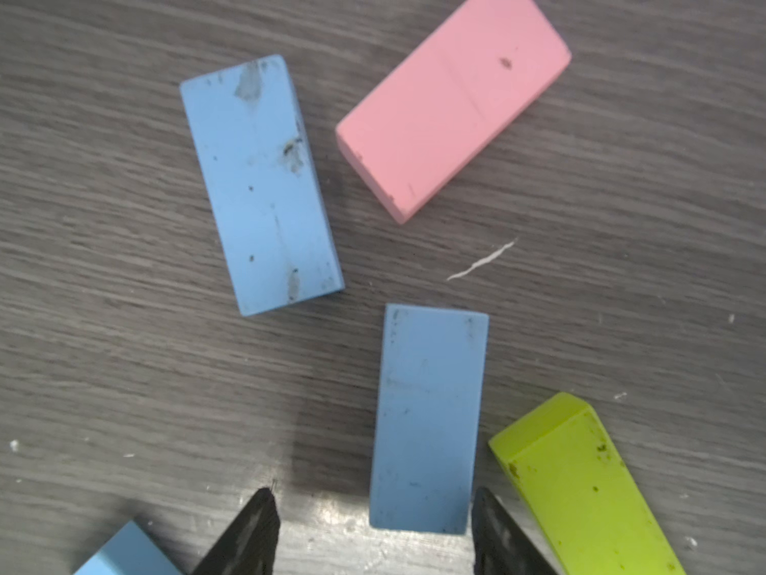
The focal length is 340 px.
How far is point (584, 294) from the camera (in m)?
0.109
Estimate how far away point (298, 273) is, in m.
0.094
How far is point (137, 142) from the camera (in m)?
0.107
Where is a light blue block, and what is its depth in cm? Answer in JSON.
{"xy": [429, 418], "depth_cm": 9.5}
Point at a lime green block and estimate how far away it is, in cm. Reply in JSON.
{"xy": [591, 507], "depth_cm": 9.6}
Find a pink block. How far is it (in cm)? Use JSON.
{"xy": [453, 106], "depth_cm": 8.9}
